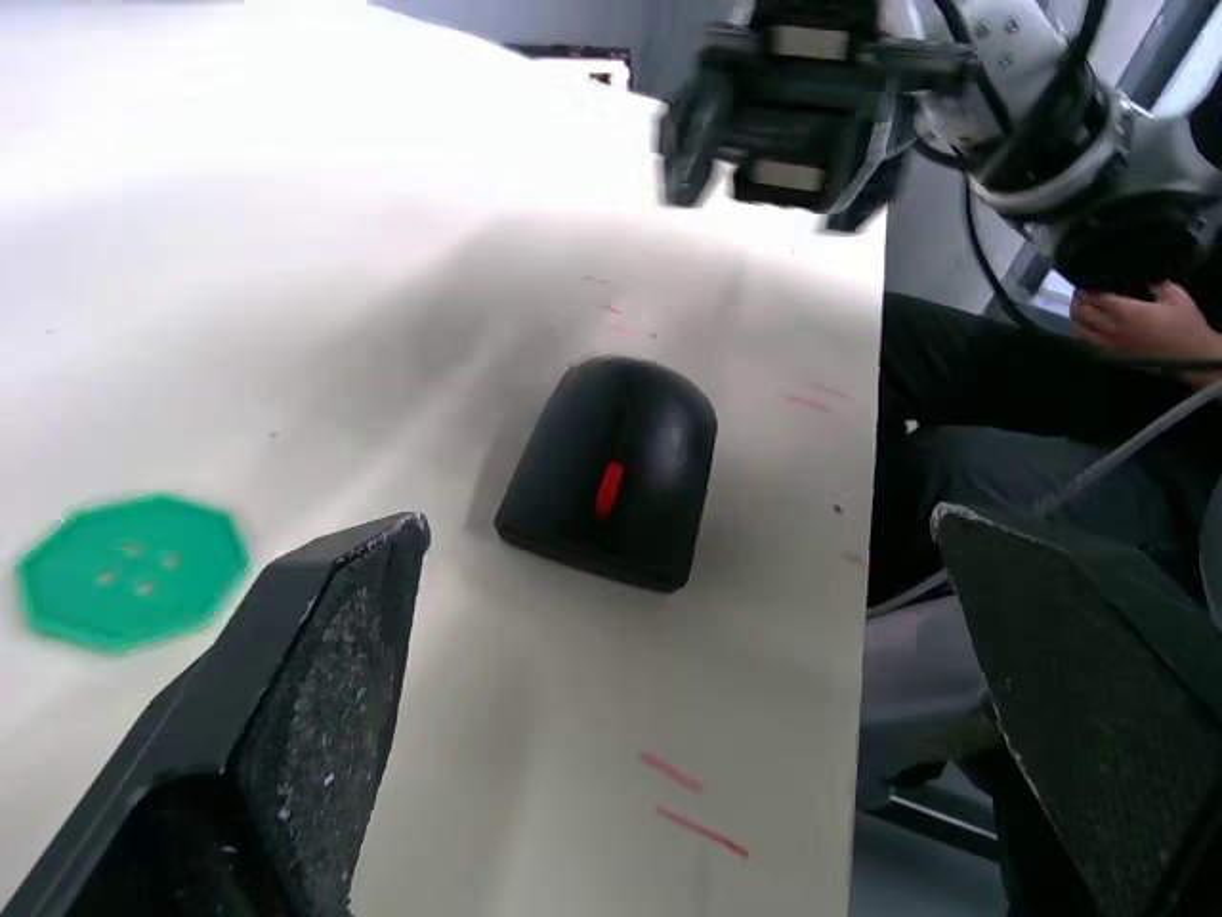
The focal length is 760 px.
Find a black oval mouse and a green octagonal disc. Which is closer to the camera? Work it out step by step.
Black oval mouse: at (604, 497), depth: about 21.7 cm
Green octagonal disc: at (134, 574), depth: about 17.8 cm
Comparison: 17.8 < 21.7
Closer: green octagonal disc
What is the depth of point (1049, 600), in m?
0.080
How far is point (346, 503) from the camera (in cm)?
21.8
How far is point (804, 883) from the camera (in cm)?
16.3
